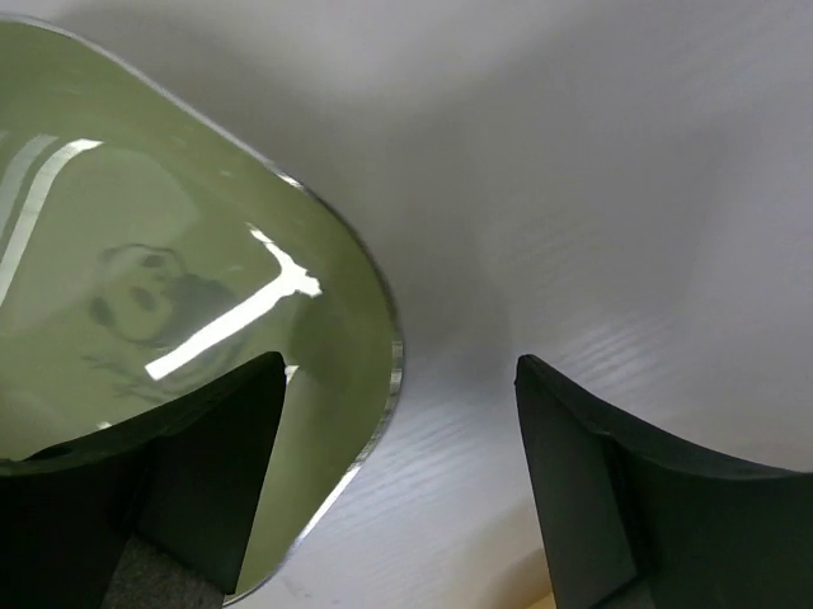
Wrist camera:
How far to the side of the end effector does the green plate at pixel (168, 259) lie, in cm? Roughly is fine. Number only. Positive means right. -7
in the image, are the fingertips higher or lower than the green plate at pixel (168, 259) lower
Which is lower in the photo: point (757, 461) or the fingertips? point (757, 461)
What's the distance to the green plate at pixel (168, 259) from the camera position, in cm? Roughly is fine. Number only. 15
